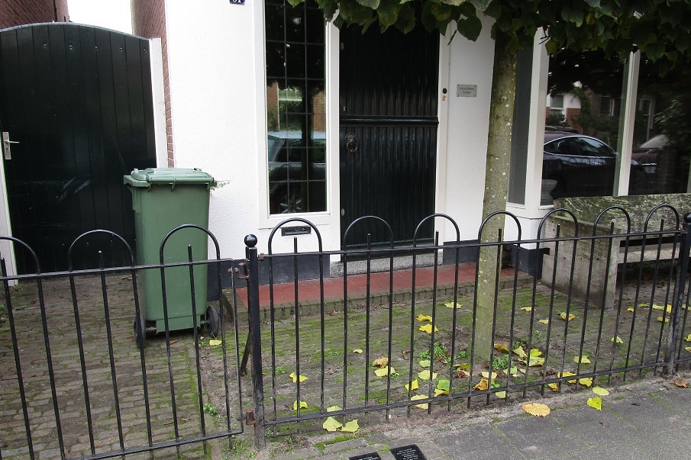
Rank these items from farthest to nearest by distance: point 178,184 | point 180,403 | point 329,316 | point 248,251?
point 329,316
point 178,184
point 180,403
point 248,251

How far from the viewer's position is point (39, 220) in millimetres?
5488

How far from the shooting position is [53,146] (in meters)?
5.45

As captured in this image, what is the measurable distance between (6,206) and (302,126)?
10.4 ft

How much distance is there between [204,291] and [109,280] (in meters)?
2.23

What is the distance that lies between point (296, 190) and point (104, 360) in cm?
244

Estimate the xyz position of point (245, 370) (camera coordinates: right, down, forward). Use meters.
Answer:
(-0.67, 0.95, 3.43)

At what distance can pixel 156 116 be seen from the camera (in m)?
5.62

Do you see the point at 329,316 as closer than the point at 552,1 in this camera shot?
No

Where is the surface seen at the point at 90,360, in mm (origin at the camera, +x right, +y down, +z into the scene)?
(-1922, 985, 3865)

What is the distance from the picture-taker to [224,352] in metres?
2.80

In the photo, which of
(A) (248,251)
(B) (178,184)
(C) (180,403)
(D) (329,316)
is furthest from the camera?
(D) (329,316)

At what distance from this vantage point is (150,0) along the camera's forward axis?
6.53 m

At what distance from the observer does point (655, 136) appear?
6327 millimetres

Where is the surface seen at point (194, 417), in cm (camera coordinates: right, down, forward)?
(-90, 112, 305)

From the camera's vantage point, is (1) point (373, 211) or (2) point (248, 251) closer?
(2) point (248, 251)

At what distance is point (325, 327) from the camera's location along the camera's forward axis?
441 centimetres

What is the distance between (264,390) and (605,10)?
301 centimetres

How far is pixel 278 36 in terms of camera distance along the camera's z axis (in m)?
5.05

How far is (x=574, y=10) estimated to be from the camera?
9.28 feet

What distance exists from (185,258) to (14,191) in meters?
2.61

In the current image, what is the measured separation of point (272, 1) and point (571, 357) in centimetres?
415

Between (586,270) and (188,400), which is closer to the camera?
(188,400)
